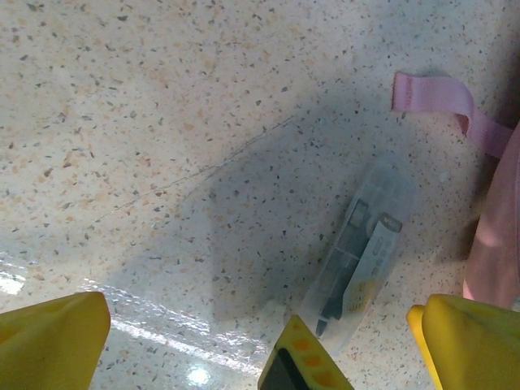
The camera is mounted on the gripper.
**Question:** Would the pink strap at pixel (416, 93) remain out of reach after the fingertips travel 11 cm straight toward it? Format: JSON
**Answer:** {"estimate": true}

**Question:** in the photo, does the backpack at pixel (491, 272) have to go down or up to get to the pink strap at pixel (416, 93)? Format: JSON
**Answer:** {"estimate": "up"}

**Question:** Must the gripper travel right to line up horizontally with the backpack at pixel (491, 272), which stays where it is? Format: JSON
**Answer:** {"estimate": true}

**Question:** Does a forward move of 21 cm take the gripper's fingertips past the backpack at pixel (491, 272)? Format: JSON
**Answer:** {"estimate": true}

